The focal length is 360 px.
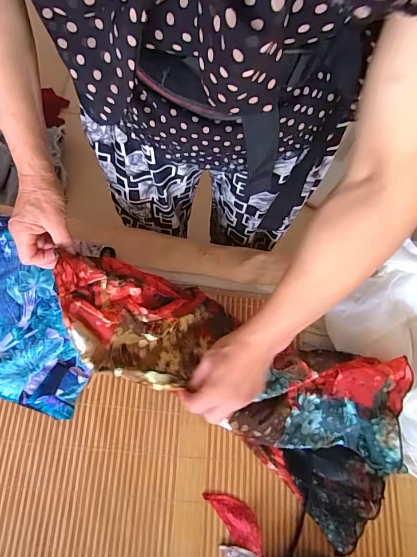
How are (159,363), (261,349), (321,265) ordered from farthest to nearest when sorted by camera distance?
(159,363) > (261,349) > (321,265)

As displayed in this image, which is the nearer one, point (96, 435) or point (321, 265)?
point (321, 265)

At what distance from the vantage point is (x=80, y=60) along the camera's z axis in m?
0.218

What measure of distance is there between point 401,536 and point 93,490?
41.8 cm

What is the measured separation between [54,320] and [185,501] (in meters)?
0.302

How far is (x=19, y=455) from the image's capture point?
1.522ft

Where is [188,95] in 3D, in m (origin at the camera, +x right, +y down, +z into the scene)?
(-0.018, -0.156, 0.302)

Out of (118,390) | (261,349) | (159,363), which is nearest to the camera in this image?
(261,349)

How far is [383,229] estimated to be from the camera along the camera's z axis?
269mm

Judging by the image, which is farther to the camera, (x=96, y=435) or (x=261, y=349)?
(x=96, y=435)

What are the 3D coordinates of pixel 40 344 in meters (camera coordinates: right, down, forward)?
(-0.231, 0.090, 0.469)

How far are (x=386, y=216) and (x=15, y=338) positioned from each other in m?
0.449

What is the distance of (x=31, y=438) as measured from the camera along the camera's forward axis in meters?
0.471

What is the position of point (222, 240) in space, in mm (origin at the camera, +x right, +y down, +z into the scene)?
(25, -78, 728)

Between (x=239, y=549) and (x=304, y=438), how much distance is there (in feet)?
0.529

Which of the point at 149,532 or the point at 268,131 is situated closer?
the point at 268,131

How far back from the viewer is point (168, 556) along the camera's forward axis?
0.458m

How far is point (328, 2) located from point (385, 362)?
45.4cm

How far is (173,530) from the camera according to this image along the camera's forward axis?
1.535ft

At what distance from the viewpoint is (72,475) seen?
1.530 feet

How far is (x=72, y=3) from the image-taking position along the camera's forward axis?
0.532 ft

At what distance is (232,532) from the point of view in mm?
474

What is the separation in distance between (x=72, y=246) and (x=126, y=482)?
1.067ft
